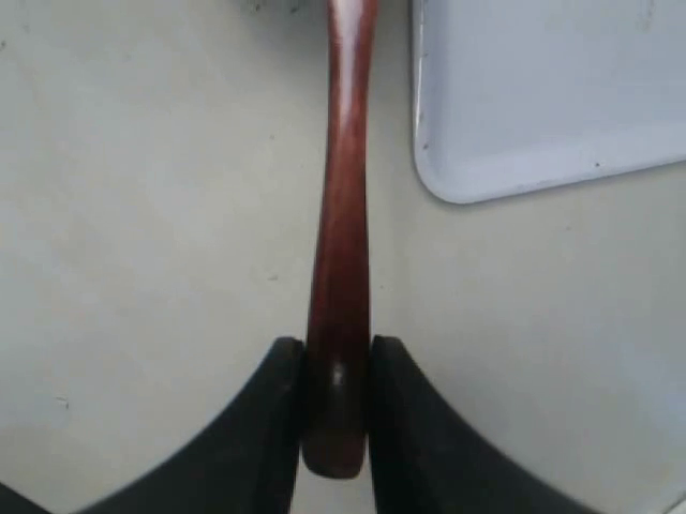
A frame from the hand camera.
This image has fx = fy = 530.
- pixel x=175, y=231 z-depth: 0.238 metres
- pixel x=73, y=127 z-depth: 0.206 metres
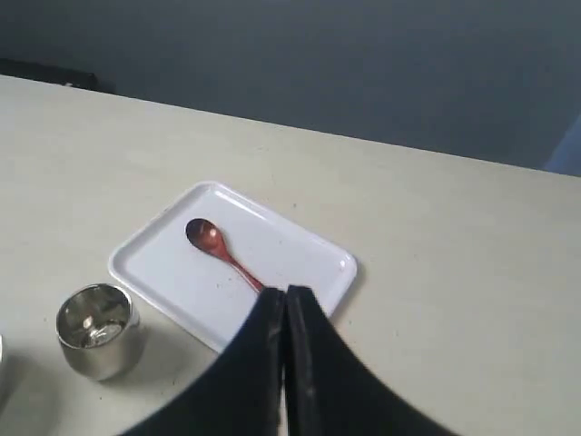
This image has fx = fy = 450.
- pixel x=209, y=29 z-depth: 0.981 metres
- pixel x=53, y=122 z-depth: 0.718 metres
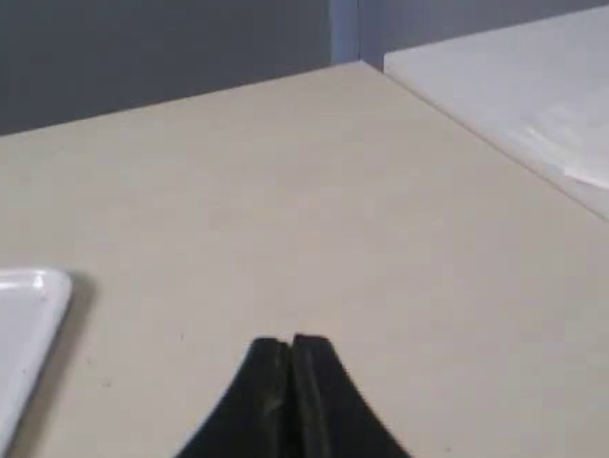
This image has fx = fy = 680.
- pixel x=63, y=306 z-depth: 0.421 metres
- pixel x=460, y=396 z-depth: 0.357 metres
